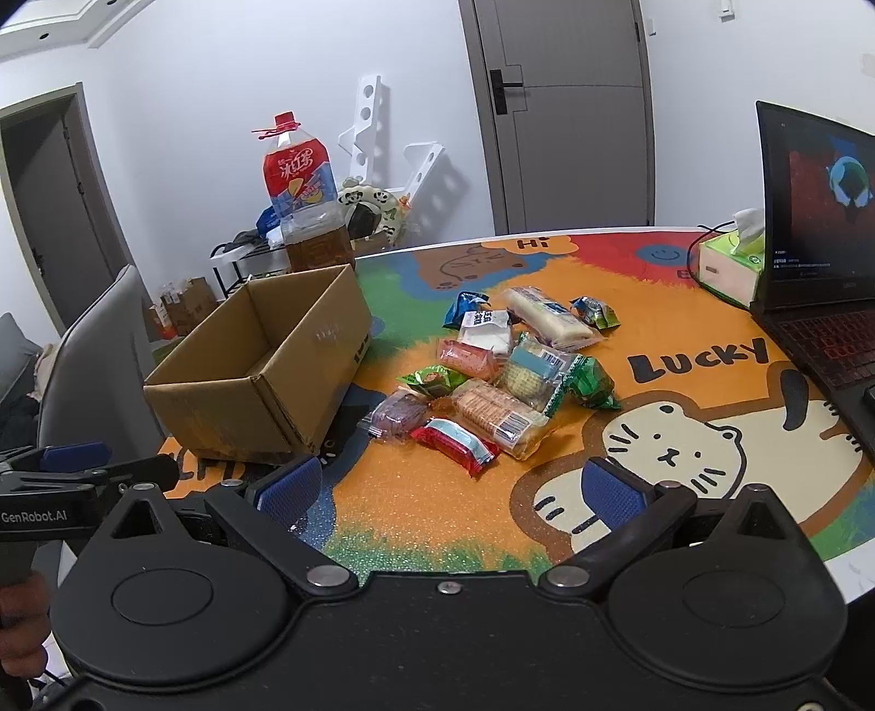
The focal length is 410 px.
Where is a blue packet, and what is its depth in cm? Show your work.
Pixel: (469, 299)
Edges: (443, 325), (477, 293)
Size in the image = √((477 - 443)² + (325 - 293)²) = 47 px
Actual size ≈ 5.4 cm
Depth = focal length · actual size / size in the image = 410 · 5.4 / 47 = 47.1 cm
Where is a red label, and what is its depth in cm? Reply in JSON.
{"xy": [290, 169], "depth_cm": 53.1}
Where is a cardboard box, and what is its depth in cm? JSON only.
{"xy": [256, 383], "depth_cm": 26.6}
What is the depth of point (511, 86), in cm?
160.2
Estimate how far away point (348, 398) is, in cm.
39.9
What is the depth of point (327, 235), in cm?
60.4
